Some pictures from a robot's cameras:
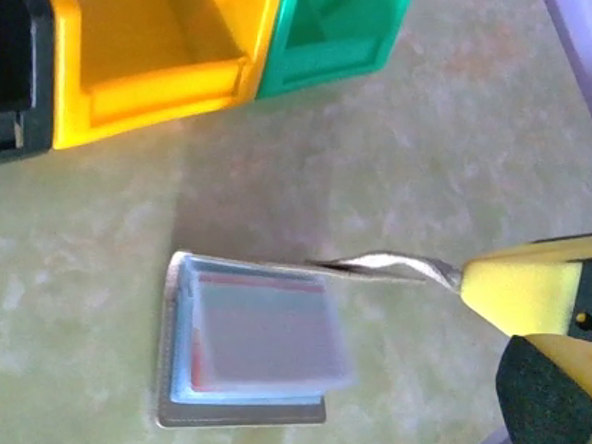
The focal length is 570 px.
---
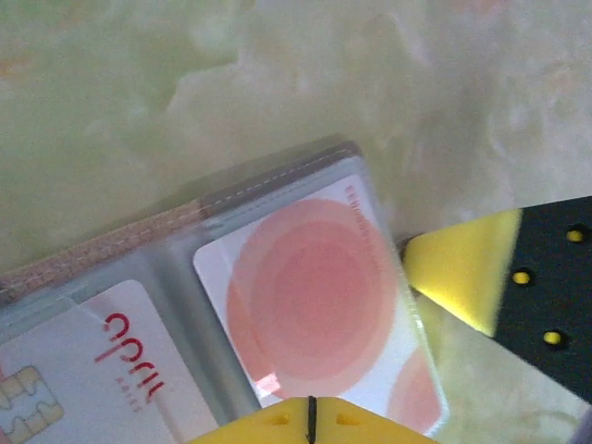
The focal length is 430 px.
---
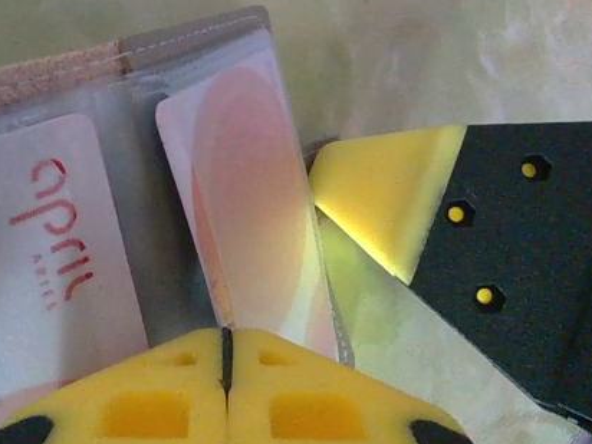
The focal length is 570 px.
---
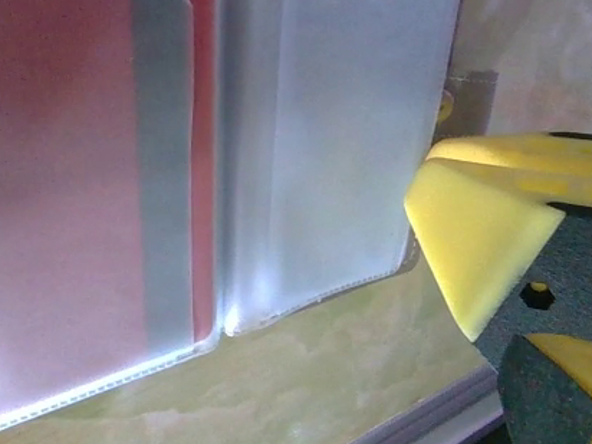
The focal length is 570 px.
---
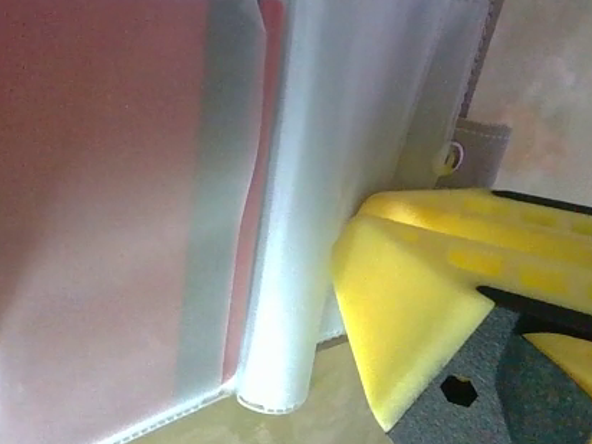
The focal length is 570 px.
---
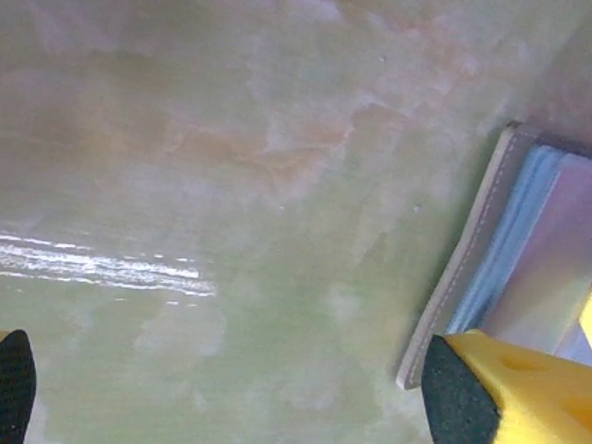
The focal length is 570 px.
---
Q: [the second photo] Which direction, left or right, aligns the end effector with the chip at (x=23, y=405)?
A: left
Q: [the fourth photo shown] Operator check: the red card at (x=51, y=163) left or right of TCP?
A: left
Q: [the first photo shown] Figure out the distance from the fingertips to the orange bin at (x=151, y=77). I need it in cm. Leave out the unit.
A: 19.0
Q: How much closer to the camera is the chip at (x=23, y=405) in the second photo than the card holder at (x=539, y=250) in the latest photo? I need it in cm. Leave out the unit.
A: 13.4
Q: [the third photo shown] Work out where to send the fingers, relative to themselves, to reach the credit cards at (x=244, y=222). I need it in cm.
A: 0.3 to the right, 0.2 up, 2.6 forward
